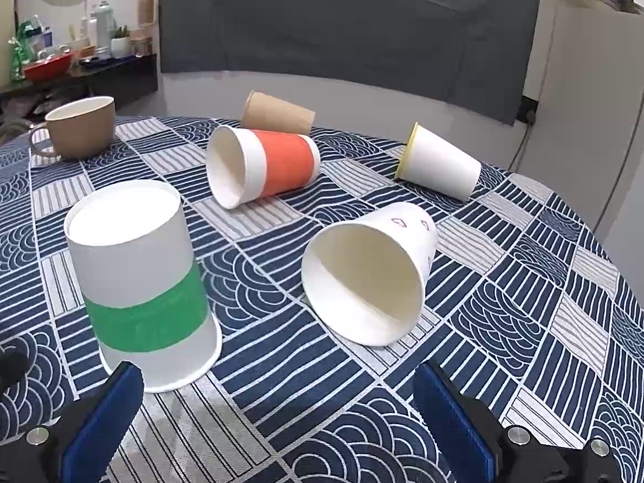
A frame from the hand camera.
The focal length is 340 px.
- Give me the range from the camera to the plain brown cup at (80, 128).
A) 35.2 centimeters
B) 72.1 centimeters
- A
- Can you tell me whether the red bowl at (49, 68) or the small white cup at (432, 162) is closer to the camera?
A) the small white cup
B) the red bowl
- A
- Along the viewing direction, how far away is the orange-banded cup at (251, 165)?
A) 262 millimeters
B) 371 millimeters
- A
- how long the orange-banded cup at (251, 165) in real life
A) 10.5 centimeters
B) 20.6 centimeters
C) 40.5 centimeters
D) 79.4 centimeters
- A
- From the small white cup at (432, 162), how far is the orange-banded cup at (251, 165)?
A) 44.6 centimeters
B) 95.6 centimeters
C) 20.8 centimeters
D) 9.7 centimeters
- C
